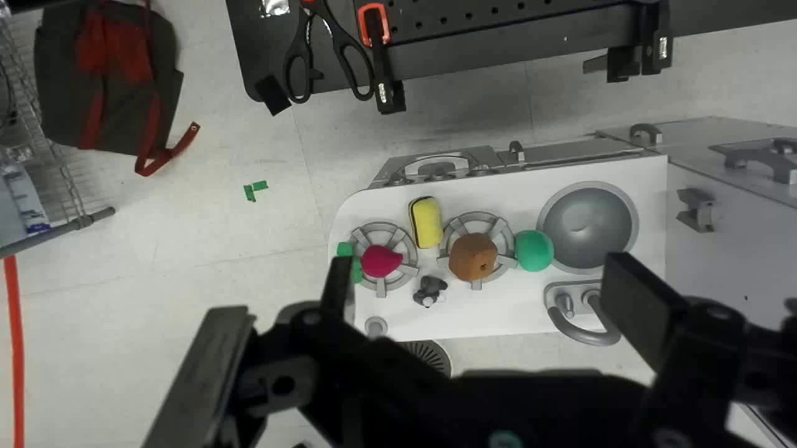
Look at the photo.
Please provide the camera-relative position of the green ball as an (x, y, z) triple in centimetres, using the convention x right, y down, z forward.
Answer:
(21.8, 4.2, 74.7)
